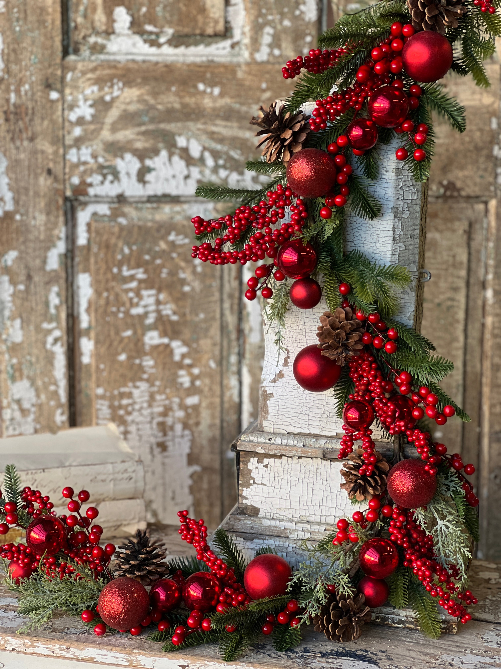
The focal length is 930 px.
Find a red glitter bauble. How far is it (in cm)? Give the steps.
Pixel: (311, 172)
Edges: (287, 174), (335, 171)
Size in pixels = √((335 - 287)² + (174 - 171)²) = 48 px
True size ≈ 5.5 cm
Depth = focal length × true size / size in pixels = 930 × 5.5 / 48 = 106.6 cm
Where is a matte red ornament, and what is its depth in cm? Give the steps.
Pixel: (427, 56)
Edges: (413, 78), (440, 35)
Size in pixels = √((440 - 413)² + (78 - 35)²) = 51 px
True size ≈ 5.7 cm
Depth = focal length × true size / size in pixels = 930 × 5.7 / 51 = 103.9 cm
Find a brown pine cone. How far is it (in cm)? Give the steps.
Pixel: (280, 132)
Edges: (277, 100), (284, 164)
Size in pixels = √((284 - 277)² + (164 - 100)²) = 64 px
True size ≈ 7.6 cm
Depth = focal length × true size / size in pixels = 930 × 7.6 / 64 = 110.4 cm
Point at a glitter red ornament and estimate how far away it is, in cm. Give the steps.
Pixel: (123, 603)
Edges: (109, 626), (136, 580)
Size in pixels = √((136 - 109)² + (626 - 580)²) = 53 px
True size ≈ 6.0 cm
Depth = focal length × true size / size in pixels = 930 × 6.0 / 53 = 105.3 cm
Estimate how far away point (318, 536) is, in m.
1.148
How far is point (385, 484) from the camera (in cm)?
110.1
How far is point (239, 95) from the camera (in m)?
1.640
